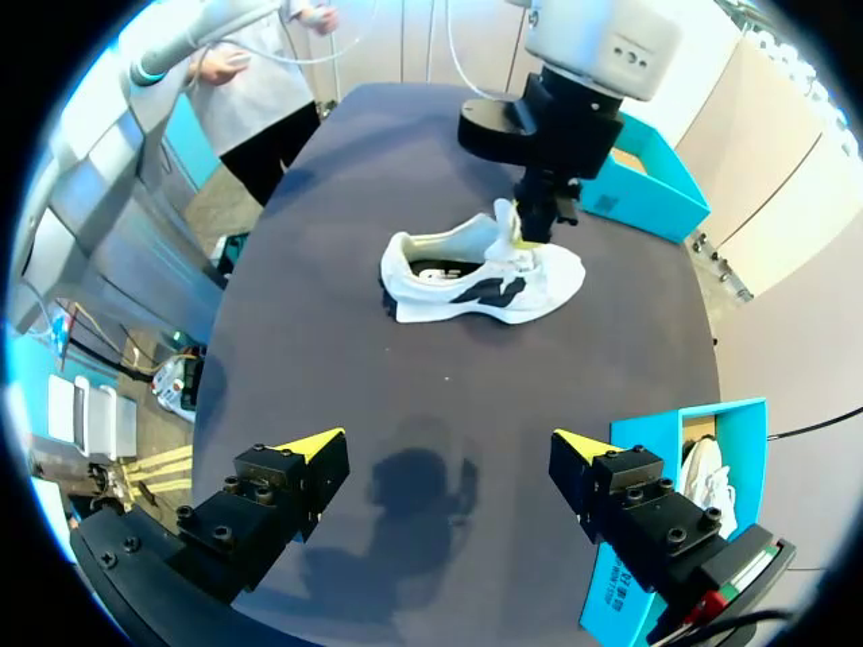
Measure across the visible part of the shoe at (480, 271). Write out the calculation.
True span: about 26.2 cm
Opposite edges: (384, 304), (557, 246)
Apparent span = sqrt((557 - 384)^2 + (304 - 246)^2) = 182 px
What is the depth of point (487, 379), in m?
0.369
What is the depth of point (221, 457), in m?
0.291
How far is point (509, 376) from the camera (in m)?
0.372
